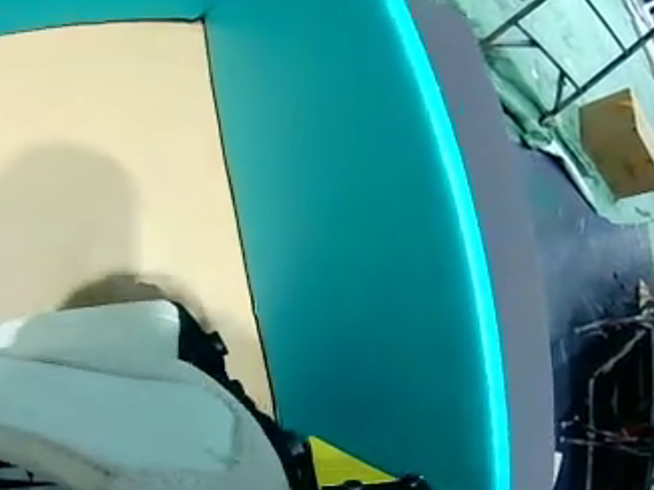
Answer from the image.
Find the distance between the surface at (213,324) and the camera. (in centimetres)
19.2 centimetres

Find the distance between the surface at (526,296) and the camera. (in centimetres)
33.6 centimetres

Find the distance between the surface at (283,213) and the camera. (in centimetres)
16.5 centimetres

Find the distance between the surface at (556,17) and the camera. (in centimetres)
256.3 centimetres

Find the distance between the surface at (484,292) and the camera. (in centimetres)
9.3 centimetres

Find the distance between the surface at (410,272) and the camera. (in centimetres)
10.9 centimetres

